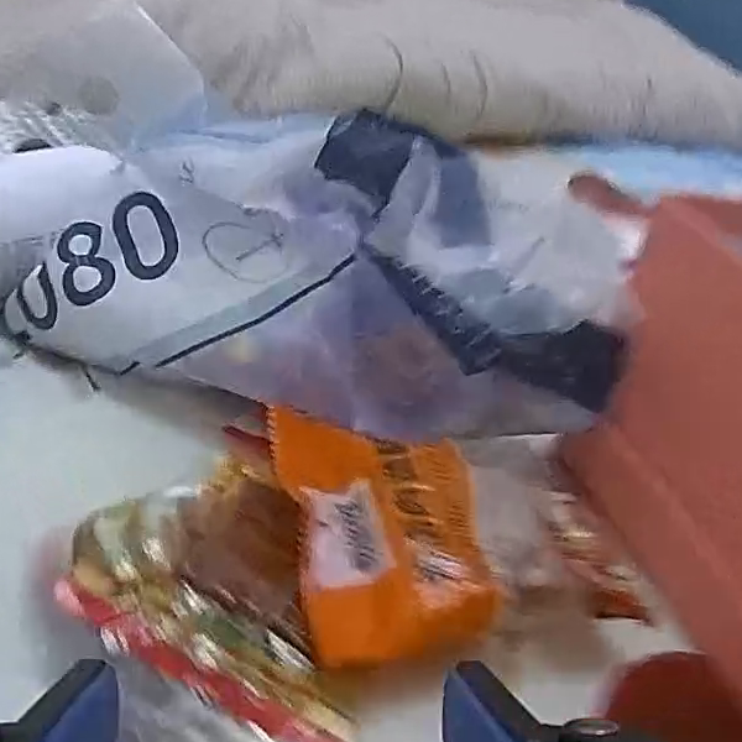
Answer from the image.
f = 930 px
Query: Please work out how wide the orange packet seen at x=397, y=579 is. Answer in centimeters.
Result: About 5.0cm, judging by the image.
